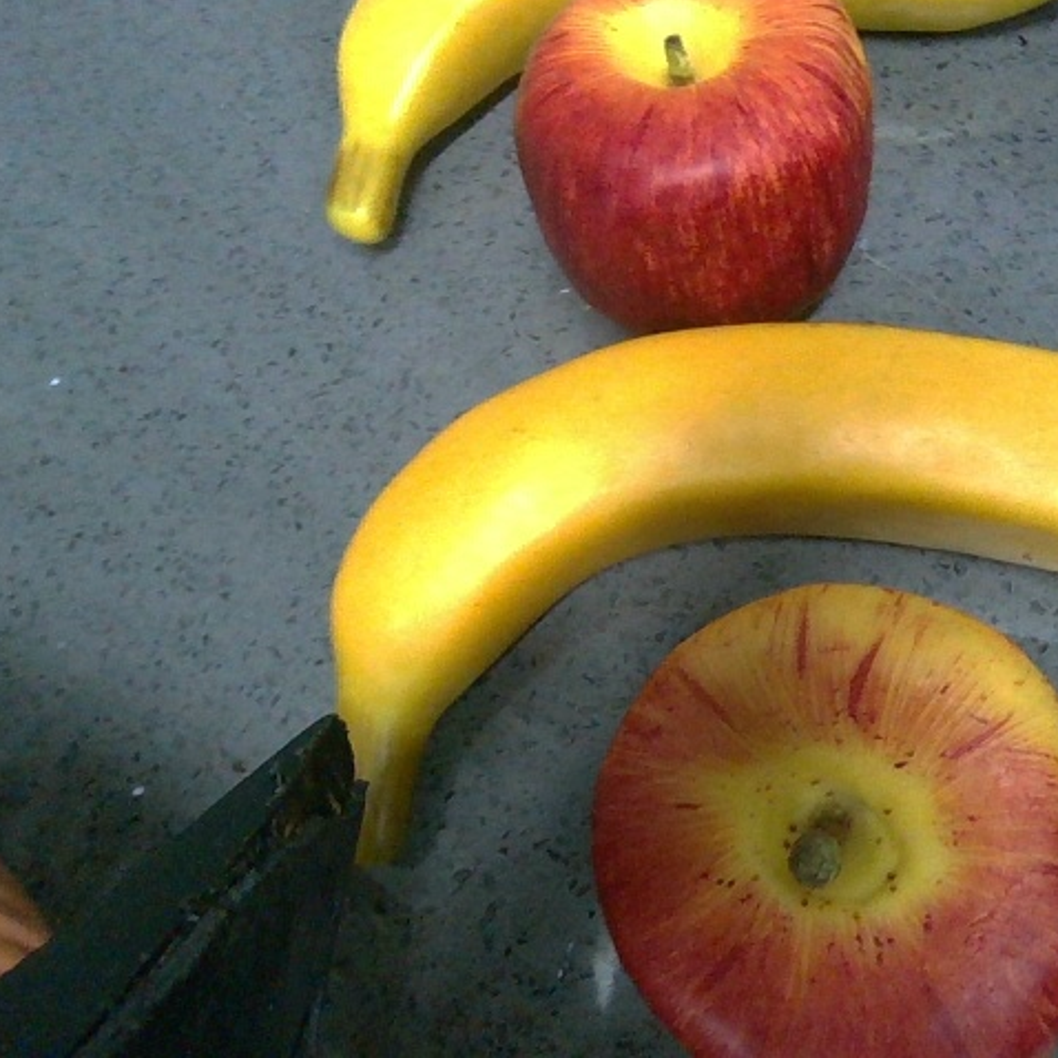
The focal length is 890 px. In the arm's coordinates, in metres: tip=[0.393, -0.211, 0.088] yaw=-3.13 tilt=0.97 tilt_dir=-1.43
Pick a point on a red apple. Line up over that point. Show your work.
Red apple: pixel (859, 824)
Spot straight below the gripper: (707, 746)
Gap right in the picture ≈ 0.018 m
Gap up in the picture ≈ -0.010 m
Picture right, in the arm's axes = (cos(yaw), sin(yaw)) = (cos(-3.13), sin(-3.13)) = (-1.000, -0.012)
Picture up, in the arm's axes = (-sin(yaw), cos(yaw)) = (0.012, -1.000)
Move = gap right * picture right + gap up * picture up = 0.018 * (-1.000, -0.012) + (-0.010) * (0.012, -1.000) = (-0.018, 0.010) m
New position = tip + move = (0.393, -0.211) + (-0.018, 0.010) = (0.375, -0.201) m
Length of the move = sqrt((-0.018)^2 + 0.010^2) = 0.021 m
Already lined up (within 0.02 m)? 0.021 >= 0.02, so no
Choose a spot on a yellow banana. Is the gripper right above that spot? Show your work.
Yellow banana: pixel (802, 472)
Spot straight below the gripper: (707, 746)
Gap right in the picture ≈ 0.016 m
Gap up in the picture ≈ 0.050 m
Picture right, in the arm's axes = (cos(yaw), sin(yaw)) = (cos(-3.13), sin(-3.13)) = (-1.000, -0.012)
Picture up, in the arm's axes = (-sin(yaw), cos(yaw)) = (0.012, -1.000)
Move = gap right * picture right + gap up * picture up = 0.016 * (-1.000, -0.012) + 0.050 * (0.012, -1.000) = (-0.015, -0.050) m
New position = tip + move = (0.393, -0.211) + (-0.015, -0.050) = (0.378, -0.261) m
Length of the move = sqrt((-0.015)^2 + (-0.050)^2) = 0.052 m
Lined up (within 0.02 m)? 0.052 >= 0.02, so no
